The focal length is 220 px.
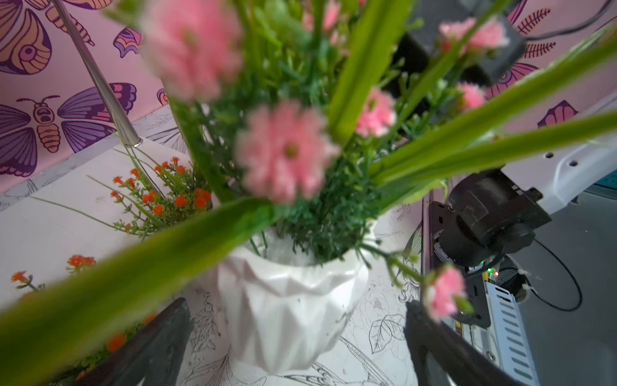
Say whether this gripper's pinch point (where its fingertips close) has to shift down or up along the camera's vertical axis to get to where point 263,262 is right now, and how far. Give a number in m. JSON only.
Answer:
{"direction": "up", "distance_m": 0.024}

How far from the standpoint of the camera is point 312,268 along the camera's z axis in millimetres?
84

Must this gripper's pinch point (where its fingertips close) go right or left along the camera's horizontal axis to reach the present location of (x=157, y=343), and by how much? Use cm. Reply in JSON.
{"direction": "left", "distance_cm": 4.7}

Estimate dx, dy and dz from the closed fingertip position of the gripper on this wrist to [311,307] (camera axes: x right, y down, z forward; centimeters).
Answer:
(0.5, -0.4, -0.6)

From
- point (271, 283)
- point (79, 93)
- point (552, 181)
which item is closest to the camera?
point (271, 283)

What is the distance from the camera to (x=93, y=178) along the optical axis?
0.33 m

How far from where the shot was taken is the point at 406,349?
0.877ft

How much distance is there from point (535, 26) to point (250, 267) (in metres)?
0.66

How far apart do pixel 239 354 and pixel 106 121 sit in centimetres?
66.0

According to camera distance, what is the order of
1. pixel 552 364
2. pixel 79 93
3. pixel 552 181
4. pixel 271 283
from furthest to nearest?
pixel 79 93
pixel 552 364
pixel 552 181
pixel 271 283

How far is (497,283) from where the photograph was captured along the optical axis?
32.4 cm

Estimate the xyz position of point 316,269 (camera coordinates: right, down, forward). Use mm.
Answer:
(7, 29, 84)

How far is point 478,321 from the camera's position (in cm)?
28.6

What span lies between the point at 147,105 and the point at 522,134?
0.76m

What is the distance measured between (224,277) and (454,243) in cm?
35.3

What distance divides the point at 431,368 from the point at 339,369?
215mm

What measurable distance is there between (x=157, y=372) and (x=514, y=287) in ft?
1.49

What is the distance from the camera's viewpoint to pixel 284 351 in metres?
0.10

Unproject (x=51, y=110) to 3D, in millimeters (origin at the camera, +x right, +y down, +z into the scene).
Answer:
(-507, -150, 443)

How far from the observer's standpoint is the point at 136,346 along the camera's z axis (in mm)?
66

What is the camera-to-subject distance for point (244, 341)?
0.343ft

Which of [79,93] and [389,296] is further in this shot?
[79,93]

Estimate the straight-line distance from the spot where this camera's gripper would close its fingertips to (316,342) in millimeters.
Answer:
20

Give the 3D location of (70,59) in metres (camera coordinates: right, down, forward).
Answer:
(-0.472, -0.252, 0.447)

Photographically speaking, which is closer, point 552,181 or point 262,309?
point 262,309

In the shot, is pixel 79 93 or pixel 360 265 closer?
pixel 360 265

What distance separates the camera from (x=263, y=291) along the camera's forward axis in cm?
8.7
